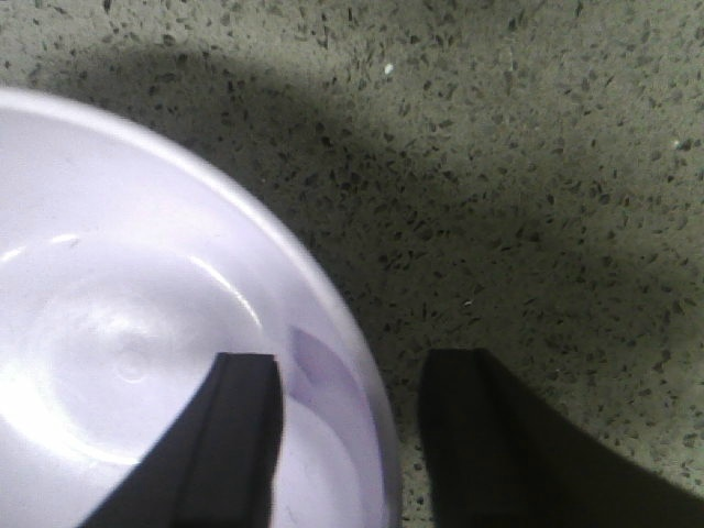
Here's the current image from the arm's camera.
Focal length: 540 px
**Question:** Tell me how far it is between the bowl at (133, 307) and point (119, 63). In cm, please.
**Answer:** Looks like 6.4 cm.

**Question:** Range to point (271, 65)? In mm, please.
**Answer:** Looks like 128 mm.

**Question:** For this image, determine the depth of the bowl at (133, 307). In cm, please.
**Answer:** Maybe 15.1 cm.

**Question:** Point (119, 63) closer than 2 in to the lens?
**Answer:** no

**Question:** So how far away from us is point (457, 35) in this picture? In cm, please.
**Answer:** About 12.6 cm.

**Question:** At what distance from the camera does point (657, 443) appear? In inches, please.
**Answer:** 5.8 in from the camera.

